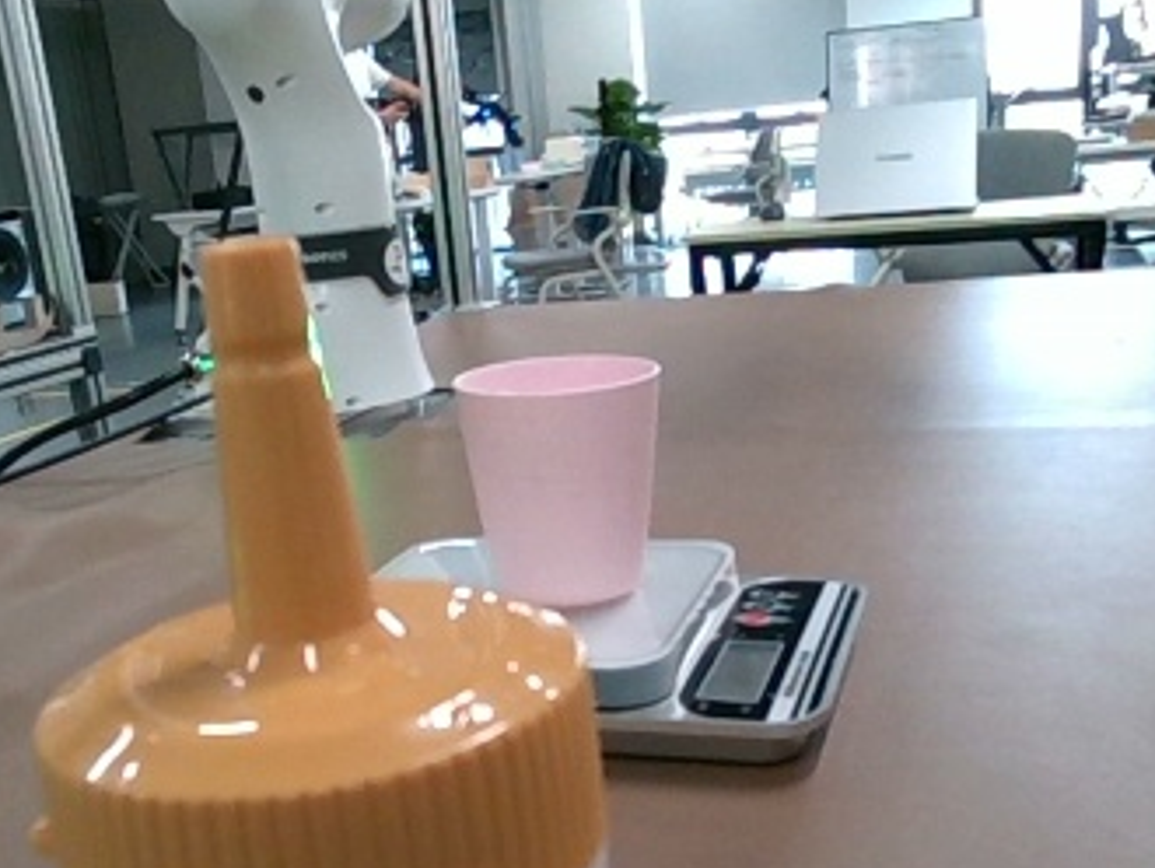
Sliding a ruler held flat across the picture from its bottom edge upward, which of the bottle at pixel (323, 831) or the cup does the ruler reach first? the bottle
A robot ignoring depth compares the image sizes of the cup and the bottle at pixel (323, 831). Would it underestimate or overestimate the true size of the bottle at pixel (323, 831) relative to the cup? overestimate
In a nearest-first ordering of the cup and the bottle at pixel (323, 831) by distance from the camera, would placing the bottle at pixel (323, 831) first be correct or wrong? correct
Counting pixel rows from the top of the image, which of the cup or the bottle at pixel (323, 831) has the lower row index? the cup
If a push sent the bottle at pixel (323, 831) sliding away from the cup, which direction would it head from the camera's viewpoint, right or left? left
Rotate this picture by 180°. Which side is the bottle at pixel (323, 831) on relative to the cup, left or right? right
